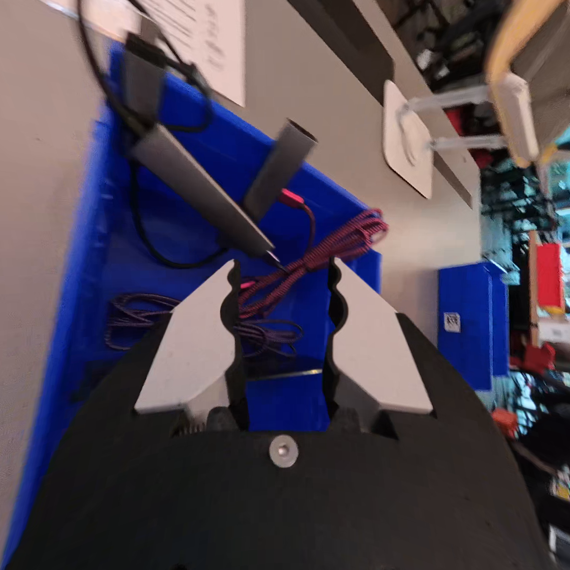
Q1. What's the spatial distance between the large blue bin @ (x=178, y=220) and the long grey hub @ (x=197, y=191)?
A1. Between the large blue bin @ (x=178, y=220) and the long grey hub @ (x=197, y=191), the distance is 8.1 cm.

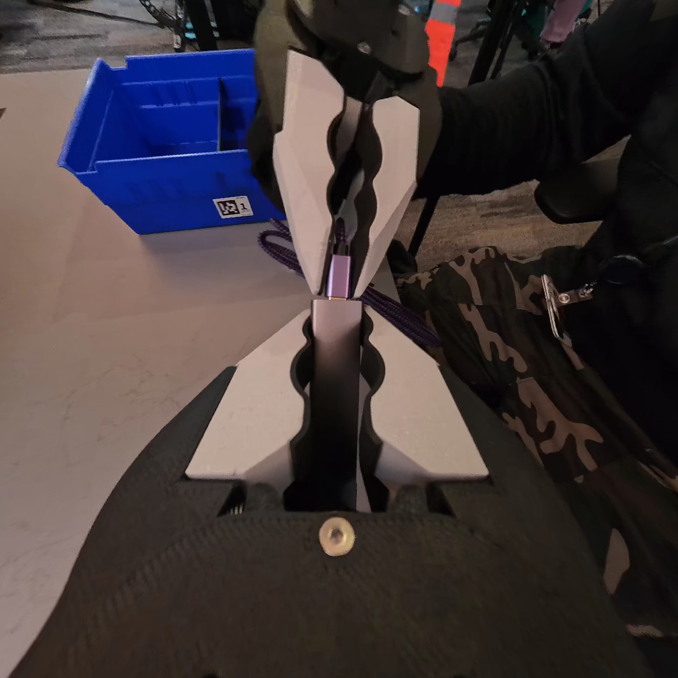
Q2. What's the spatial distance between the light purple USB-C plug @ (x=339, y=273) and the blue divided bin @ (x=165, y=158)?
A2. Between the light purple USB-C plug @ (x=339, y=273) and the blue divided bin @ (x=165, y=158), the distance is 28.4 cm.

